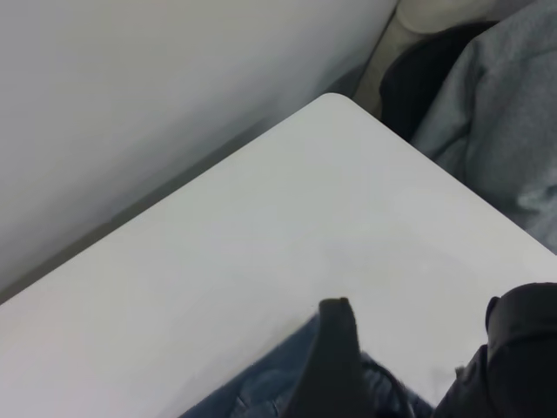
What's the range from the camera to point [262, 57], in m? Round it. 0.70 meters.
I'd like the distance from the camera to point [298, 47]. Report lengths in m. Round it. 0.78 meters.
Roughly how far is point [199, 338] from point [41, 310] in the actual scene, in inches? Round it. 5 inches.
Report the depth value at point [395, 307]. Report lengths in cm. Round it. 53 centimeters.
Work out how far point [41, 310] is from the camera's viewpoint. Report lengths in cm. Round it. 45 centimeters.
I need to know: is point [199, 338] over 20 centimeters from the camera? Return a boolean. True
